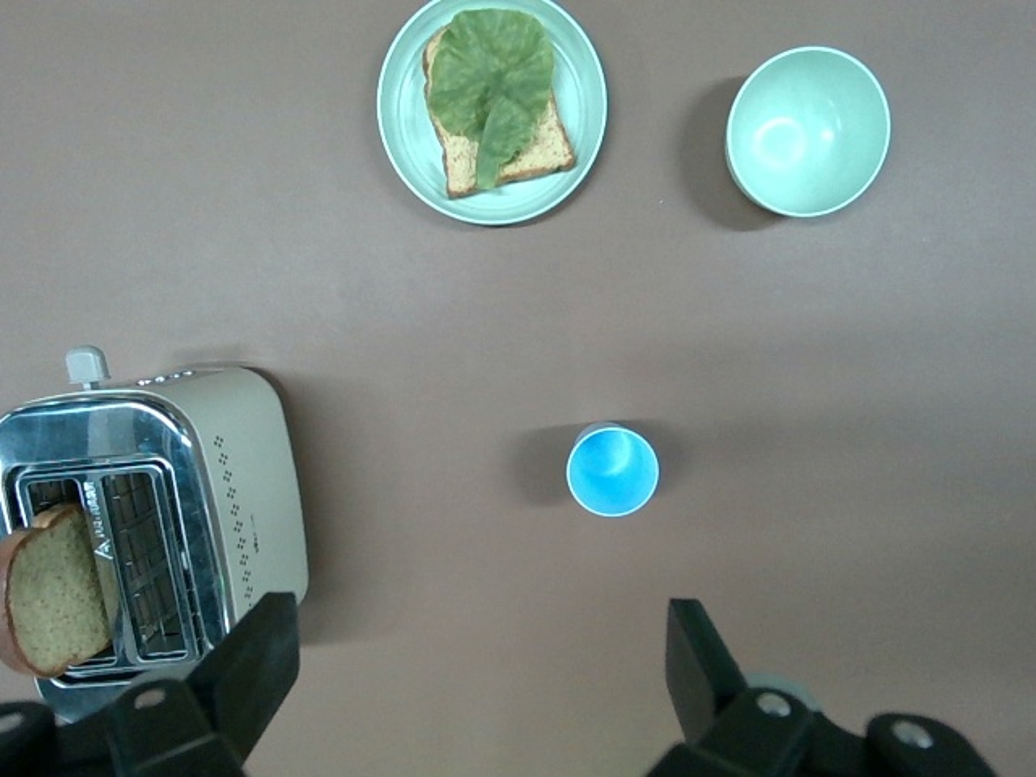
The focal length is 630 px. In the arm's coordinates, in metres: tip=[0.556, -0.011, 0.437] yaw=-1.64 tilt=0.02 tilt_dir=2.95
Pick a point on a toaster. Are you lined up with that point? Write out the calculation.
Toaster: at (174, 462)
Where the gripper would land: (514, 410)
Offset right in the image: about -0.233 m
Offset up in the image: about -0.008 m
Image right, in the arm's axes = (cos(yaw), sin(yaw)) = (cos(-1.64), sin(-1.64)) = (-0.069, -0.998)
Image up, in the arm's axes = (-sin(yaw), cos(yaw)) = (0.998, -0.069)
Move = offset right * image right + offset up * image up = -0.233 * (-0.069, -0.998) + (-0.008) * (0.998, -0.069) = (0.008, 0.233) m
Target = tip + move = (0.556, -0.011) + (0.008, 0.233) = (0.564, 0.222) m
Length of the move = sqrt(0.008^2 + 0.233^2) = 0.233 m
Lined up (within 0.02 m)? 0.233 >= 0.02, so no
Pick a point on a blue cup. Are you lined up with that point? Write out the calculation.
Blue cup: at (612, 465)
Where the gripper would land: (514, 410)
Offset right in the image: about 0.094 m
Offset up in the image: about -0.054 m
Image right, in the arm's axes = (cos(yaw), sin(yaw)) = (cos(-1.64), sin(-1.64)) = (-0.069, -0.998)
Image up, in the arm's axes = (-sin(yaw), cos(yaw)) = (0.998, -0.069)
Move = offset right * image right + offset up * image up = 0.094 * (-0.069, -0.998) + (-0.054) * (0.998, -0.069) = (-0.060, -0.090) m
Target = tip + move = (0.556, -0.011) + (-0.060, -0.090) = (0.496, -0.101) m
Length of the move = sqrt((-0.060)^2 + (-0.090)^2) = 0.108 m
Lined up (within 0.02 m)? 0.108 >= 0.02, so no
